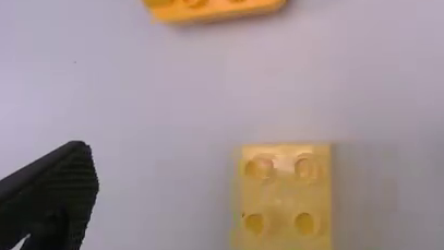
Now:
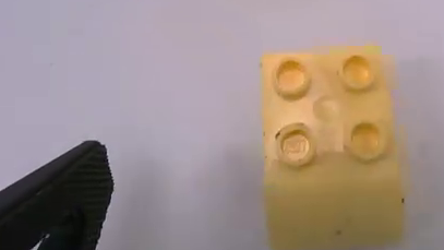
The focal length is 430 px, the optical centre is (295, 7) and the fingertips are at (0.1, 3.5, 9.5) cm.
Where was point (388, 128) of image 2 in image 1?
[324, 216]
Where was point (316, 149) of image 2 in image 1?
[270, 228]
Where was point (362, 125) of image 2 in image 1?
[304, 213]
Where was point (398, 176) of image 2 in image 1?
out of view
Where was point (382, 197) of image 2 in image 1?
out of view
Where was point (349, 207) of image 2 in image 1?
out of view
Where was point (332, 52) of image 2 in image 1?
[288, 154]
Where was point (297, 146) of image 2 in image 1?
[256, 225]
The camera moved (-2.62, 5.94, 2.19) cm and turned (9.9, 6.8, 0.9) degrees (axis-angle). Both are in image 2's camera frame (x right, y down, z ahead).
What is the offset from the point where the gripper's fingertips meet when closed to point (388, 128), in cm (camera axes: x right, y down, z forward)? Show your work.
Match in image 1: (324, 216)
Lens distortion: small
Without the rotation = (324, 216) rotated by (-9.9, -6.8, -0.9) degrees = (277, 317)
Disparity in y = 317 - 128 = 189 px
Pixels from centre = 317 - 7 = 310 px
Depth = (focal length * move down - pixels from centre * move ahead) / disparity = (430 * 5.94 - 310 * 2.19) / 189 = (2554.2 - 678.9) / 189 = 1875.3 / 189 = 9.9 cm
Right of the camera = (x - centre x) * depth / focal length = (388 - 295) * 9.9 / 430 = 2.1 cm
Down from the camera = (y - centre y) * depth / focal length = (128 - 7) * 9.9 / 430 = 2.8 cm
From the fingertips = (right, down, depth) - fingertips = (2.1, 2.8, 9.9) - (0.1, 3.5, 9.5) = (2.0, -0.7, 0.4) cm
If I closed now, would that point be between the fingertips? maybe
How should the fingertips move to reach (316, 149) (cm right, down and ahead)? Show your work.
Match in image 1: (270, 228)
Lens distortion: small
Without the rotation = (270, 228) rotated by (-9.9, -6.8, -0.9) degrees = (217, 337)
Disparity in y = 337 - 149 = 188 px
Pixels from centre = 337 - 7 = 330 px
Depth = (focal length * move down - pixels from centre * move ahead) / disparity = (430 * 5.94 - 330 * 2.19) / 188 = (2554.2 - 722.7) / 188 = 1831.5 / 188 = 9.7 cm
Right of the camera = (x - centre x) * depth / focal length = (316 - 295) * 9.7 / 430 = 0.5 cm
Down from the camera = (y - centre y) * depth / focal length = (149 - 7) * 9.7 / 430 = 3.2 cm
From the fingertips = (right, down, depth) - fingertips = (0.5, 3.2, 9.7) - (0.1, 3.5, 9.5) = (0.4, -0.3, 0.2) cm
If I closed now, would that point be between the fingertips? yes
